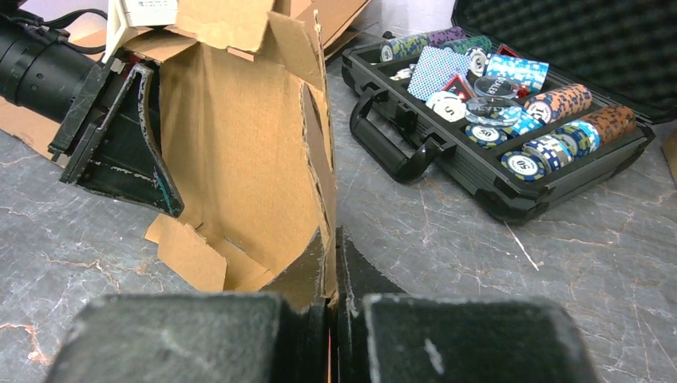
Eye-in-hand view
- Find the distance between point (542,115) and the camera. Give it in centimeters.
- Around 38.5 centimeters.
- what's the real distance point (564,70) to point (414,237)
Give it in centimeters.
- Around 31.4 centimeters.
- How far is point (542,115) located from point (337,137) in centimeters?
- Around 23.9 centimeters.
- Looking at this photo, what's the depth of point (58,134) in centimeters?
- Around 24.3 centimeters.
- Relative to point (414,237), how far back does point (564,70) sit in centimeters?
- Around 10.5 centimeters.
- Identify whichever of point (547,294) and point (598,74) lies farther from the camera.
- Point (598,74).
